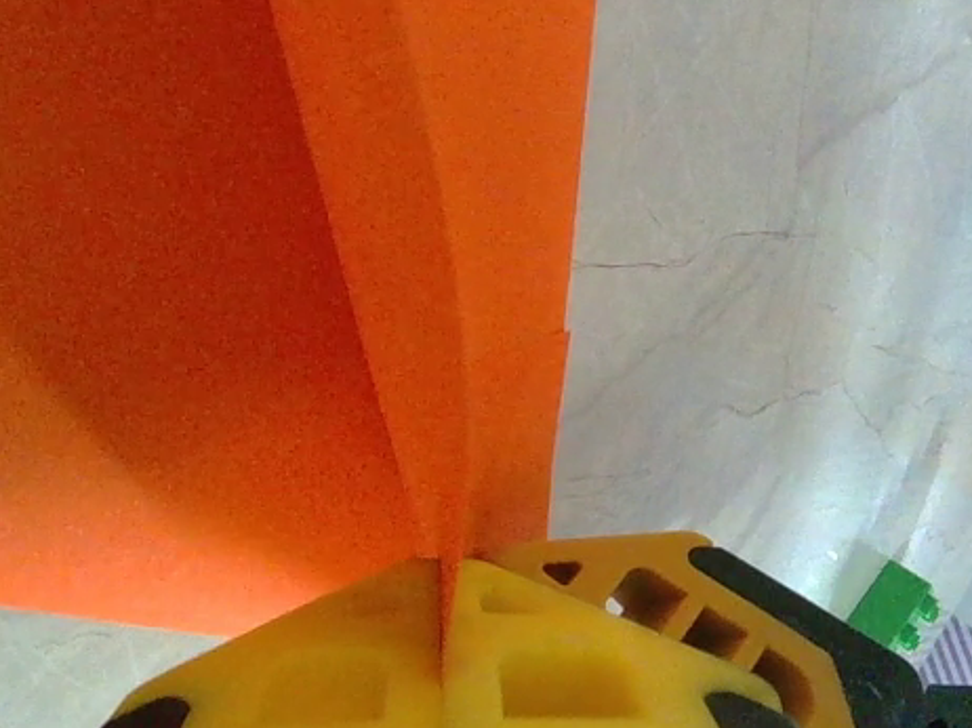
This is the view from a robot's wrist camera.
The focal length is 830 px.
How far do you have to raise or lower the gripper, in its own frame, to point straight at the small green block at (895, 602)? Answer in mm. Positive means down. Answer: 218
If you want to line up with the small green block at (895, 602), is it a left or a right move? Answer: right
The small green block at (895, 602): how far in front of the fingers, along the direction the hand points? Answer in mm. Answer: 204
